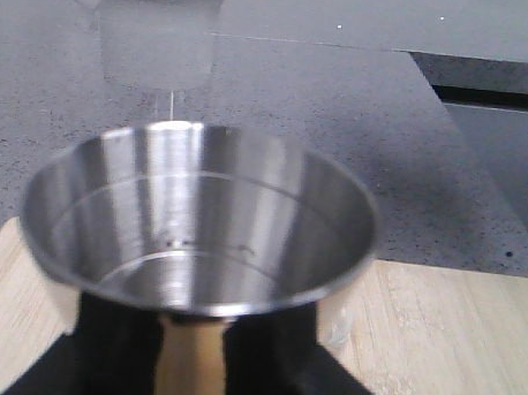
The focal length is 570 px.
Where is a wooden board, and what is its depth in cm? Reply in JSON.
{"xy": [453, 346], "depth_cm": 24.6}
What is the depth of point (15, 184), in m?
0.372
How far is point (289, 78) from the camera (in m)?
0.587
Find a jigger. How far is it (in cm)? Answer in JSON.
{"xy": [215, 245], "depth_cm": 9.8}
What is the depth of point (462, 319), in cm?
26.1
